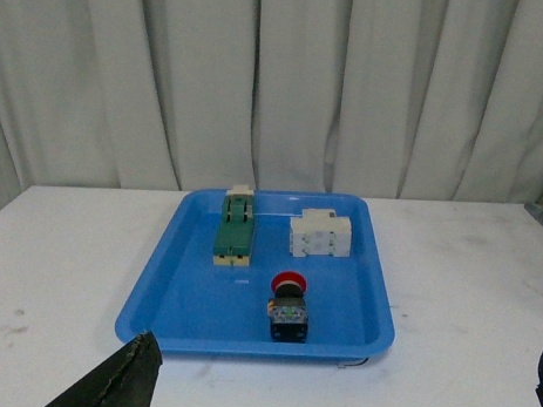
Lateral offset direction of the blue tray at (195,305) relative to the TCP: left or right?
left
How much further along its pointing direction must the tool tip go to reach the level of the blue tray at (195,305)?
328 millimeters
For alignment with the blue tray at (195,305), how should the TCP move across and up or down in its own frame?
left 120 millimeters, then down 246 millimeters
